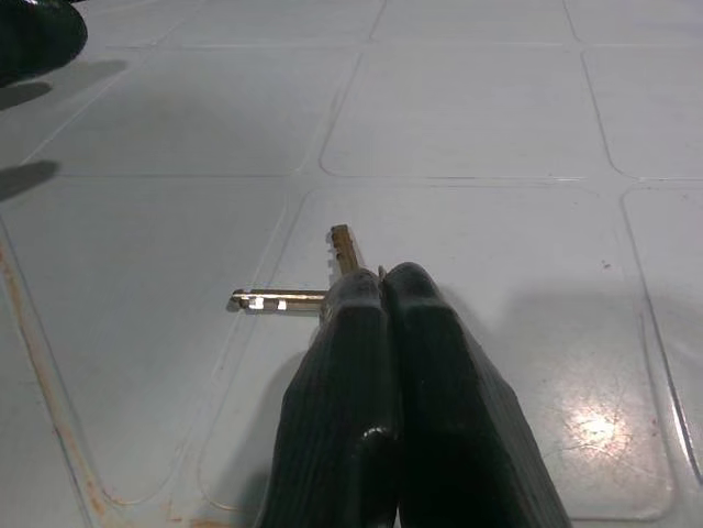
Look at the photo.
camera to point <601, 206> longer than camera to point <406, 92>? nope
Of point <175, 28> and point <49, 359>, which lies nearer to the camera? point <49, 359>
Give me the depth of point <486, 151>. 164 mm
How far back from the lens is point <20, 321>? 120 mm
